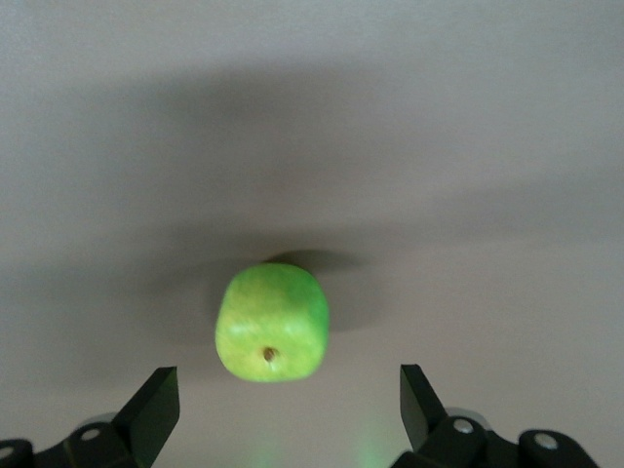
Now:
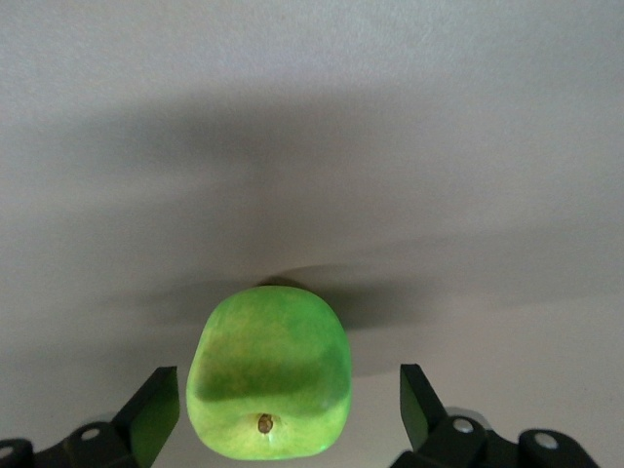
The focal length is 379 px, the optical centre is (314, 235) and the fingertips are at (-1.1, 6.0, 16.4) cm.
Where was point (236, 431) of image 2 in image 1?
[249, 359]
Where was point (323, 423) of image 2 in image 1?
[308, 355]
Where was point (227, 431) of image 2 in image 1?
[244, 359]
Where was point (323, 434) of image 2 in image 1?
[307, 362]
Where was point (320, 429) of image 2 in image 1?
[306, 359]
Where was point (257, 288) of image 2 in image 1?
[264, 264]
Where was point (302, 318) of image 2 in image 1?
[296, 285]
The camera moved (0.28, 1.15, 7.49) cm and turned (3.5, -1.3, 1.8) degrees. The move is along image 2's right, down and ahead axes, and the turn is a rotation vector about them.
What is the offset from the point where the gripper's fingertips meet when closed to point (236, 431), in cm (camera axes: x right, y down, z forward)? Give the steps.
Match in image 1: (249, 359)
Lens distortion: small
Without the rotation = (249, 359) rotated by (-3.5, 1.3, -1.8) degrees = (261, 387)
Parallax in y = 387 − 431 = -44 px
Pixels from centre = 387 − 235 = 152 px
Depth = (focal length × move down − pixels from centre × move ahead) / parallax = (379 × 1.15 − 152 × 7.49) / (-44) = (435.85 − 1138.48) / (-44) = -702.63 / (-44) = 16.0 cm
Right of the camera = (x − centre x) × depth / focal length = (236 − 314) × 16.0 / 379 = -3.3 cm
Down from the camera = (y − centre y) × depth / focal length = (431 − 235) × 16.0 / 379 = 8.3 cm
Offset = (right, down, depth) − fingertips = (-3.3, 8.3, 16.0) − (-1.1, 6.0, 16.4) = (-2.2, 2.3, -0.4) cm
Is that point where the fingertips would close? no
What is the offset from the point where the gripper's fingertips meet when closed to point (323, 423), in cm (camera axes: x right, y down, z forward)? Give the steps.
Match in image 1: (308, 355)
Lens distortion: small
Without the rotation = (308, 355) rotated by (-3.5, 1.3, -1.8) degrees = (321, 381)
Parallax in y = 381 − 423 = -42 px
Pixels from centre = 381 − 235 = 146 px
Depth = (focal length × move down − pixels from centre × move ahead) / parallax = (379 × 1.15 − 146 × 7.49) / (-42) = (435.85 − 1093.54) / (-42) = -657.69 / (-42) = 15.7 cm
Right of the camera = (x − centre x) × depth / focal length = (323 − 314) × 15.7 / 379 = 0.4 cm
Down from the camera = (y − centre y) × depth / focal length = (423 − 235) × 15.7 / 379 = 7.8 cm
Offset = (right, down, depth) − fingertips = (0.4, 7.8, 15.7) − (-1.1, 6.0, 16.4) = (1.5, 1.8, -0.7) cm
Is that point where the fingertips would close? maybe
